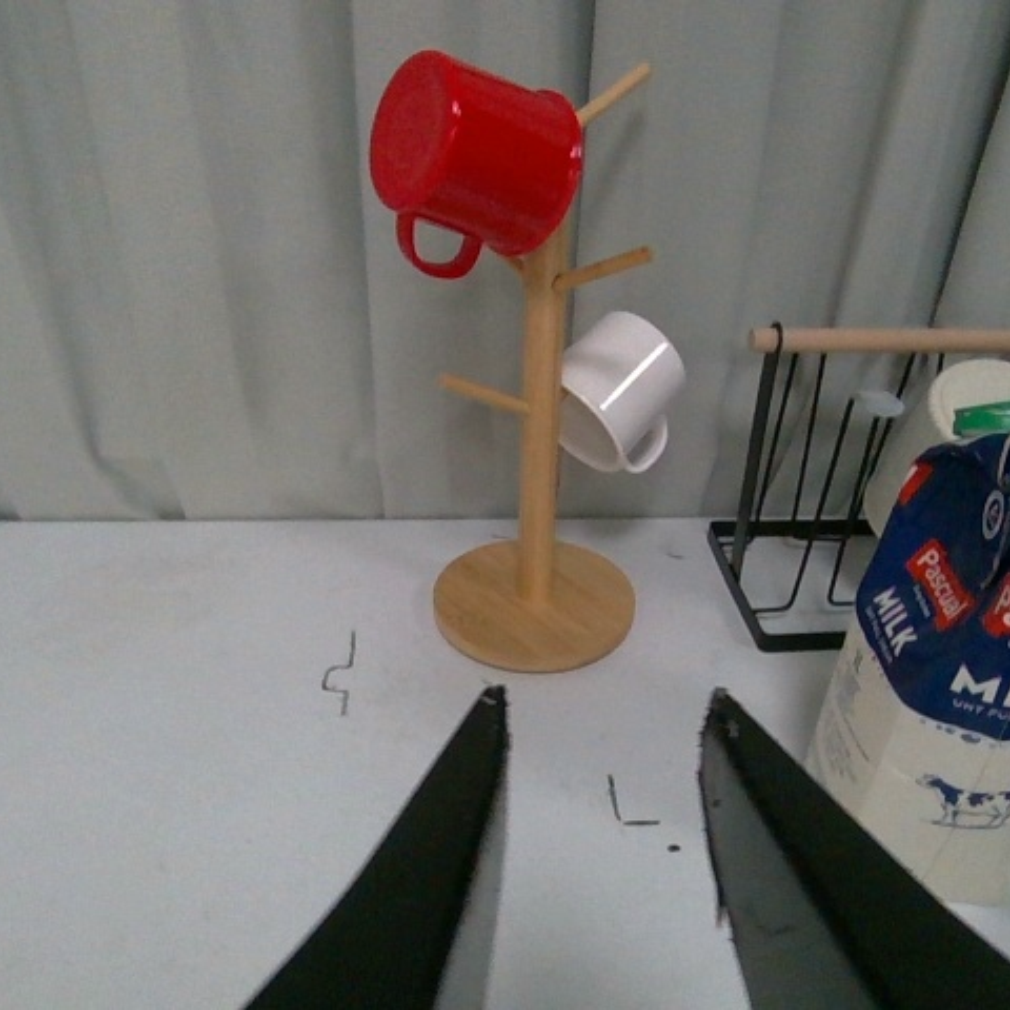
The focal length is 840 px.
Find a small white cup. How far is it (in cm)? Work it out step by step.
Pixel: (623, 373)
Edge pixels: (596, 469), (638, 316)
Size in pixels = √((638 - 596)² + (469 - 316)²) = 159 px
Physical size ≈ 9.1 cm
Depth = focal length × physical size / size in pixels = 840 × 9.1 / 159 = 48.1 cm
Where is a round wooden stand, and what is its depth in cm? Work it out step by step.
Pixel: (487, 621)
Edge pixels: (434, 607), (634, 607)
Size in pixels = 634 - 434 = 200 px
Physical size ≈ 12.3 cm
Depth = focal length × physical size / size in pixels = 840 × 12.3 / 200 = 51.7 cm
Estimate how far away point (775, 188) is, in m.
0.484
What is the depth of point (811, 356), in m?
0.508
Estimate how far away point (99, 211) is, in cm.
48.3
